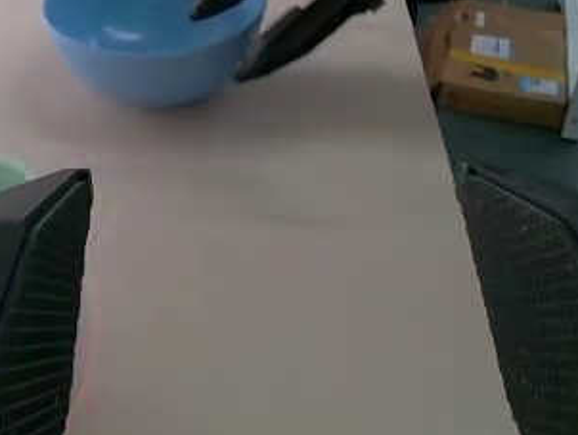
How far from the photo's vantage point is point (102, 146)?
0.400 m

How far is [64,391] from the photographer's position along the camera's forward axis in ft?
0.276

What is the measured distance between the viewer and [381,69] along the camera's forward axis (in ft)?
1.535

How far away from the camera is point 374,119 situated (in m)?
0.430

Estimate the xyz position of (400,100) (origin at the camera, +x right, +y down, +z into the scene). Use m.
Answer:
(0.065, -0.069, 0.446)

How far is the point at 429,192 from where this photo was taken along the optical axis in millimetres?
390

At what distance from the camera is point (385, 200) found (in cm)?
38.2

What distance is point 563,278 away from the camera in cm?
7.9

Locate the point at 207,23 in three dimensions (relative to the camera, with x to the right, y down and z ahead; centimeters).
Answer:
(-4.9, -11.7, 44.5)

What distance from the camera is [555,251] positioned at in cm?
8.0

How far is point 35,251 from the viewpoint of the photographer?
7.4cm

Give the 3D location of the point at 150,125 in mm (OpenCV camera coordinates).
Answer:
(-78, -51, 416)
